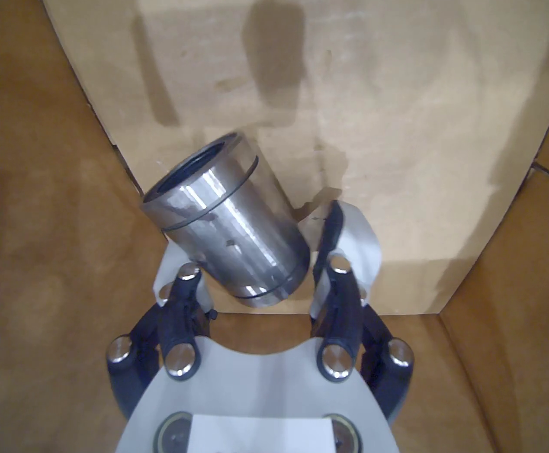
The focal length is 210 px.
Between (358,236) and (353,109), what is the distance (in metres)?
0.055

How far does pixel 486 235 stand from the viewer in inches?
4.93

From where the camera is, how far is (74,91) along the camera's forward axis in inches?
3.14

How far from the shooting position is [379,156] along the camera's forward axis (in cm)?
9.7

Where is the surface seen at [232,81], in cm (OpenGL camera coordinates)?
(-1.7, 5.9, -7.9)

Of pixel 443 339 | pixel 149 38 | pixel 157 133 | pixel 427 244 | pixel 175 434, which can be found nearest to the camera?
pixel 175 434

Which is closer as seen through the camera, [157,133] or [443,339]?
[157,133]

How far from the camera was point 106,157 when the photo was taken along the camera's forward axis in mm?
99

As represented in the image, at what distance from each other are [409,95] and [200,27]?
85mm

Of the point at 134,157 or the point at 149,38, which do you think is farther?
the point at 134,157

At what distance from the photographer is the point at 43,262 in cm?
7.0

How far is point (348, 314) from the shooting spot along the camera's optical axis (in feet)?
0.235

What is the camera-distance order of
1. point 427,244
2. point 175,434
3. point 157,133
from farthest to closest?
1. point 427,244
2. point 157,133
3. point 175,434

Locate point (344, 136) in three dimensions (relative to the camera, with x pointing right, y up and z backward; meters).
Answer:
(0.031, 0.041, -0.091)

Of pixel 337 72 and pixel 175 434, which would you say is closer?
pixel 175 434

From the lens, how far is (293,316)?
0.674 feet

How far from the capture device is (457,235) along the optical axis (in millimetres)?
127

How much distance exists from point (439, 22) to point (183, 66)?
0.096 meters

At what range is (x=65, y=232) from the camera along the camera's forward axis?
78 millimetres

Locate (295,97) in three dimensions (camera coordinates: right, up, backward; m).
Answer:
(0.008, 0.053, -0.082)

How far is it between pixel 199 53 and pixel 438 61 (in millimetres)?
91

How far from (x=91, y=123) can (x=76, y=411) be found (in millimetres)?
130

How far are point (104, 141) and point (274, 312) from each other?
0.189m
